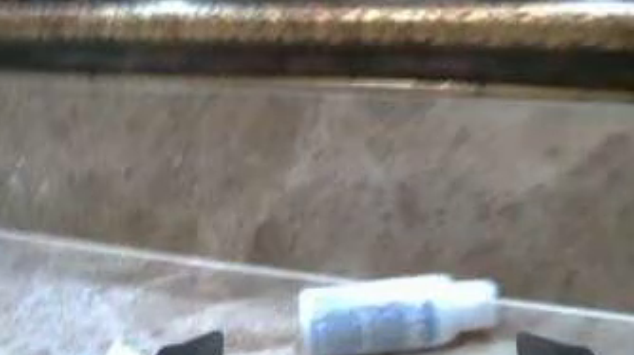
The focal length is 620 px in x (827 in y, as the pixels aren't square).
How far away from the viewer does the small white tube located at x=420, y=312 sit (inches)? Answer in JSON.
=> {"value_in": 16.8}
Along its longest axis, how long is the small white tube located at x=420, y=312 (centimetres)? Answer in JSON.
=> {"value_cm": 13.8}
